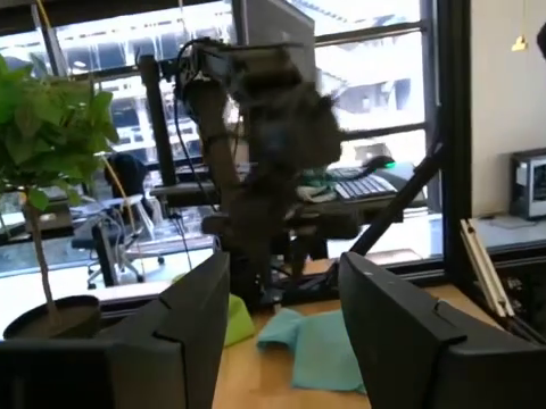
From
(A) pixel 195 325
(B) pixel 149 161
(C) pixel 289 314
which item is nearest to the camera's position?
(A) pixel 195 325

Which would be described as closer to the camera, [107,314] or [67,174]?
[67,174]

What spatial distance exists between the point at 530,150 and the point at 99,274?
144.61 inches

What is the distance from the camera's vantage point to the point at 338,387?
1.402ft

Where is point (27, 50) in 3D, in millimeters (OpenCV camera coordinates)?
(-2012, -1266, 2892)

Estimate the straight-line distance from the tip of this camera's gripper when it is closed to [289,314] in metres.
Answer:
0.46

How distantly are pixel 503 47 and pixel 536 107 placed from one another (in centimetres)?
55.9

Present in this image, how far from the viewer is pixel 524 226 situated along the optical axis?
2.93 m

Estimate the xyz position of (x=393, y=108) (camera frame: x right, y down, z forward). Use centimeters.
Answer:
(104.3, -84.0, 328.2)

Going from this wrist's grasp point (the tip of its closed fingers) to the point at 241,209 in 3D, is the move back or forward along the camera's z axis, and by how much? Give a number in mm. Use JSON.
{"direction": "forward", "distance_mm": 291}

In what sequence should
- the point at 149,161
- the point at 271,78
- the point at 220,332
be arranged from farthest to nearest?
the point at 149,161 → the point at 271,78 → the point at 220,332

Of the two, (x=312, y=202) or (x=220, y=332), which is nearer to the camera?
(x=220, y=332)

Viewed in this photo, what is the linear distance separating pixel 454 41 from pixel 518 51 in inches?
112.80

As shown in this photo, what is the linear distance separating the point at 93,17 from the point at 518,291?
133.75 inches

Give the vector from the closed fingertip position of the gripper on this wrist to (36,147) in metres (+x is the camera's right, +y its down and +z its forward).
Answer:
(-0.248, -0.080, 0.256)

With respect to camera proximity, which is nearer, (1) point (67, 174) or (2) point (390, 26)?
(1) point (67, 174)

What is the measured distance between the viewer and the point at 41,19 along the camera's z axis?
2.79 metres

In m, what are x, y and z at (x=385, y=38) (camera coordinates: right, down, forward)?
(0.936, -1.400, 3.146)

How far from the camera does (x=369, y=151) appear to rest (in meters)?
3.36

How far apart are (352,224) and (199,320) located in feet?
1.23

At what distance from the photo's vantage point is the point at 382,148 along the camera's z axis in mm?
3340

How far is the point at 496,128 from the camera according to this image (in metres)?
3.01

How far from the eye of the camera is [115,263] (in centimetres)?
232.0

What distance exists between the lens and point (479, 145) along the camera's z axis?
3.05 metres

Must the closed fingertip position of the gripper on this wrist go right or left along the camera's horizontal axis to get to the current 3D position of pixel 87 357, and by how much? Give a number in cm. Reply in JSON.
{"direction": "left", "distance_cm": 2.1}

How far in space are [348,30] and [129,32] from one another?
1.83m

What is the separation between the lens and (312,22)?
129.3 cm
